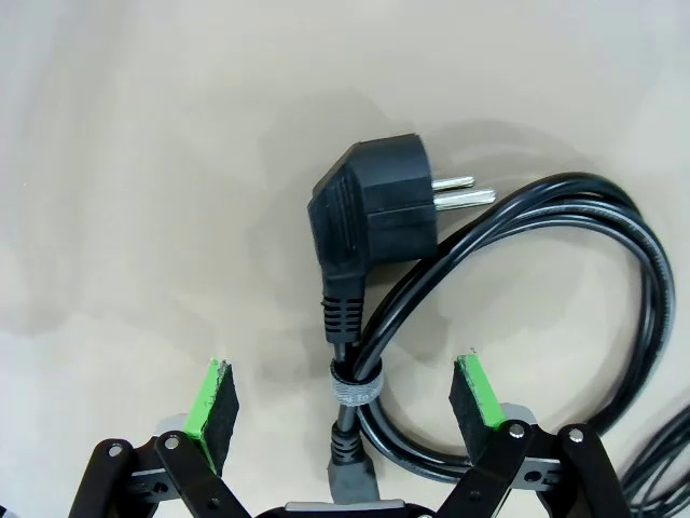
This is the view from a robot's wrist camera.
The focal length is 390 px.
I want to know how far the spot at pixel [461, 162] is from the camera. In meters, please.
Approx. 0.13 meters.
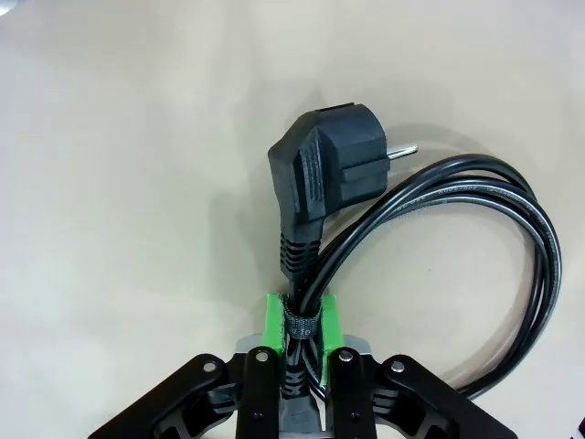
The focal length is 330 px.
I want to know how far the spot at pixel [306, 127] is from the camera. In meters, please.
Approx. 0.11 meters.
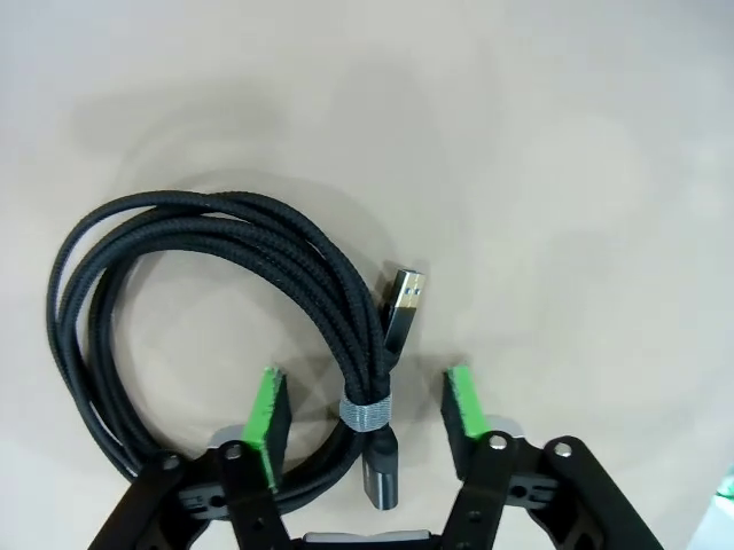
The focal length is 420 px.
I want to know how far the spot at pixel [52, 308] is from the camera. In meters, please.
Approx. 0.13 meters.
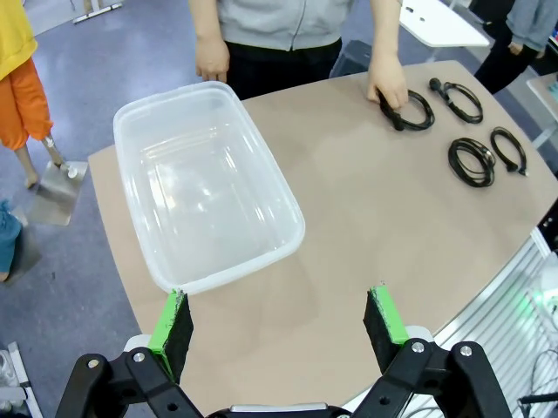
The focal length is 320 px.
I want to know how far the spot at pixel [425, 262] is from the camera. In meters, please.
Approx. 0.54 meters.
